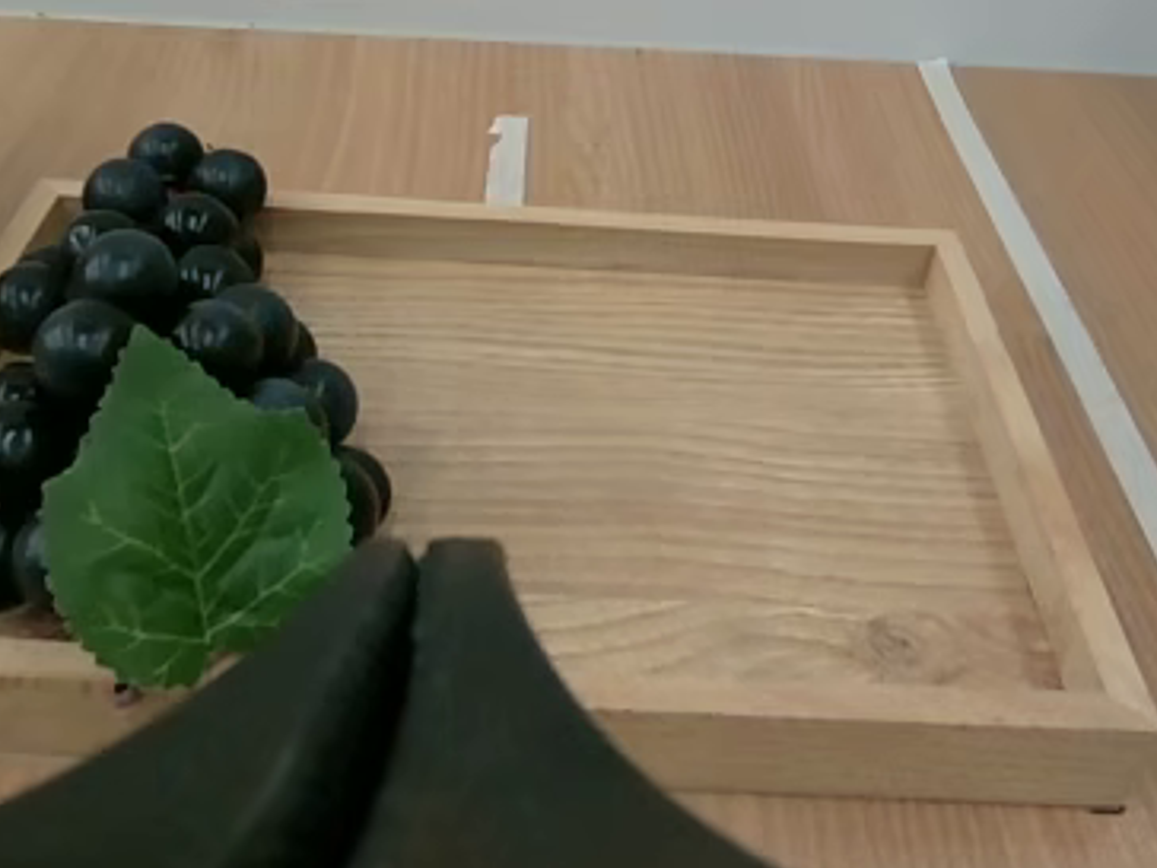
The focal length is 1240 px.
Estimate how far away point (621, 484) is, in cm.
28.7
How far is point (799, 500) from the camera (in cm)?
28.7
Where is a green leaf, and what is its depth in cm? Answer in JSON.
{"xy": [195, 516], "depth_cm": 22.0}
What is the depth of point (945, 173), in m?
0.42
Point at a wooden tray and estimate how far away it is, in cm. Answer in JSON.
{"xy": [754, 459], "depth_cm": 29.7}
